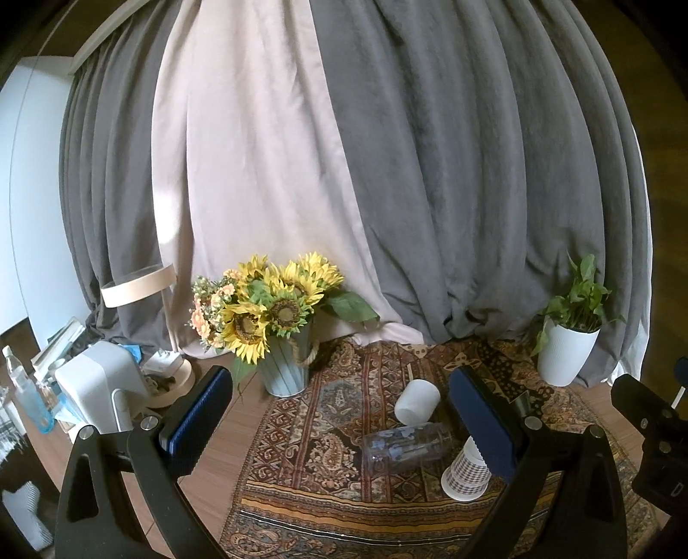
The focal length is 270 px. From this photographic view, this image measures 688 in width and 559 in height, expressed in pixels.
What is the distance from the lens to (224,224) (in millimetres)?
519

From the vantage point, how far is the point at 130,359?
34.5cm

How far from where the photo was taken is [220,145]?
0.460 meters

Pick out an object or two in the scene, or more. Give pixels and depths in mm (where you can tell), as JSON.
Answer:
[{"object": "grey pot", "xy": [285, 373], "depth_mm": 480}, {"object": "clear glass", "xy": [404, 445]}, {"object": "white cup", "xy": [417, 402], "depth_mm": 398}, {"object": "white pot", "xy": [563, 352], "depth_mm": 376}]

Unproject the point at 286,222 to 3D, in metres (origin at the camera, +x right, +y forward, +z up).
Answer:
(-0.111, 0.526, 0.143)

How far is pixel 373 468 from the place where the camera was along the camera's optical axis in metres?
0.298

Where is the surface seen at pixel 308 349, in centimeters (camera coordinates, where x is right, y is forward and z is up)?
(-6.0, 49.4, -10.9)

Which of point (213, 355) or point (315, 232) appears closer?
point (315, 232)

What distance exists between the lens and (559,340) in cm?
38.1

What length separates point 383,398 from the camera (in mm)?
488

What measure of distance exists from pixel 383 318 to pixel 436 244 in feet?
0.716

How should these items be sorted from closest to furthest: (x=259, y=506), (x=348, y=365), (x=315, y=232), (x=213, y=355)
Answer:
(x=259, y=506)
(x=315, y=232)
(x=348, y=365)
(x=213, y=355)

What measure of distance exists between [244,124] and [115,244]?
1.661 feet

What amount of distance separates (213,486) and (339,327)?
42.6 cm

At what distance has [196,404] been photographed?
0.077 meters

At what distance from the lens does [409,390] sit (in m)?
0.422

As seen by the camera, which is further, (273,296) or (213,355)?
(213,355)

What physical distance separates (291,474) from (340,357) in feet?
1.108
